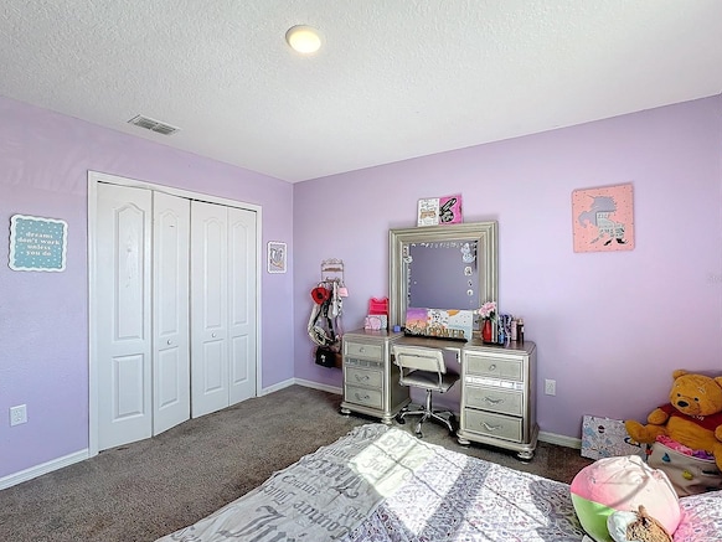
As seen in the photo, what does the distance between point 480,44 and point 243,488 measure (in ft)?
9.43

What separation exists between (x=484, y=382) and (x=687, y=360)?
1.31 m

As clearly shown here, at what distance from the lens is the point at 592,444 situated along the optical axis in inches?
99.4

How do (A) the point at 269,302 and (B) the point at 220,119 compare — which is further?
(A) the point at 269,302

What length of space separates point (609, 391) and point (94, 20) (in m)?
3.79

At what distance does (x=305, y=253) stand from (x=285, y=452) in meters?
2.27

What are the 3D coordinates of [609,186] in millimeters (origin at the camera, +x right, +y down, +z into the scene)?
(1830, -618, 2573)

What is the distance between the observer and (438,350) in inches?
112

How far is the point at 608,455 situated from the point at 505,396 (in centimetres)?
82

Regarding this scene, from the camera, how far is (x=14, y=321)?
7.29 ft

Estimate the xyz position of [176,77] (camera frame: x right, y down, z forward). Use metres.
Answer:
(-1.07, -1.12, 2.02)

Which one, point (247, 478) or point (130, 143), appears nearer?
point (247, 478)

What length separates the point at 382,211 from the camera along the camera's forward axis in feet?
12.0

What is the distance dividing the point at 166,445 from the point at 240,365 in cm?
106

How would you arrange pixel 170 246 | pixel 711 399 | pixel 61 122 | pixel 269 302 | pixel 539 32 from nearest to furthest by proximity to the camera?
pixel 539 32 < pixel 711 399 < pixel 61 122 < pixel 170 246 < pixel 269 302

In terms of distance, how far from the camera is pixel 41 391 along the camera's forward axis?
232 cm

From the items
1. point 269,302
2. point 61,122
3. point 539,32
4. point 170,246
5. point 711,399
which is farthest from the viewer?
point 269,302

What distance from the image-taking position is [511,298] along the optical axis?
295 centimetres

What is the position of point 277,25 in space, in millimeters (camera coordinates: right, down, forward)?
(-386, -1130, 1610)

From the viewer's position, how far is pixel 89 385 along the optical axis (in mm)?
2550

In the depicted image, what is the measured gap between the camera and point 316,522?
114 centimetres

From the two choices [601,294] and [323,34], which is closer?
[323,34]

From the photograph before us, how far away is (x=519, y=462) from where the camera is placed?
246cm
